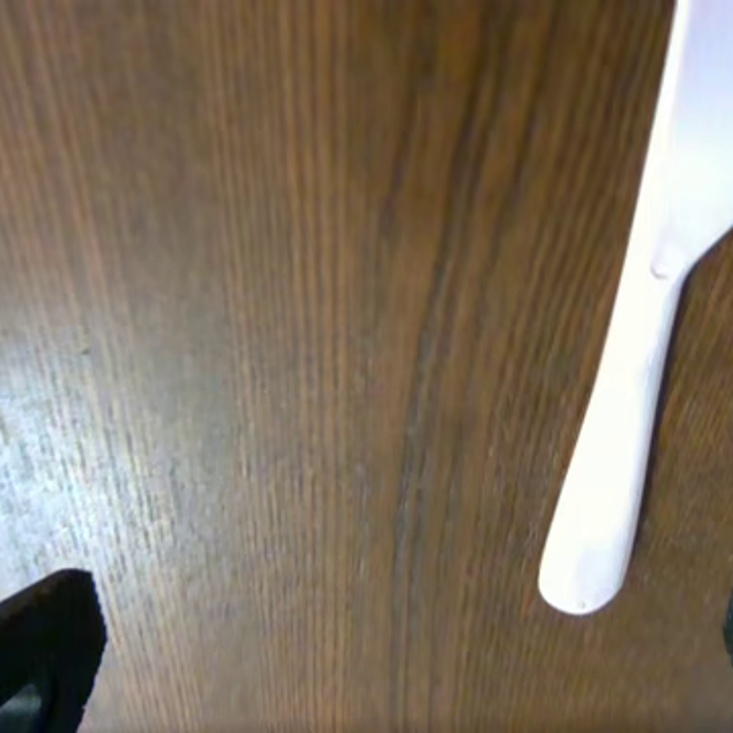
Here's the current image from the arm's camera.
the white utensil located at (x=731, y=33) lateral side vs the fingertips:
right
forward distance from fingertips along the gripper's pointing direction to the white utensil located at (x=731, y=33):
5 cm
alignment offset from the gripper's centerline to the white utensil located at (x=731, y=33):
right by 5 cm, then up by 7 cm
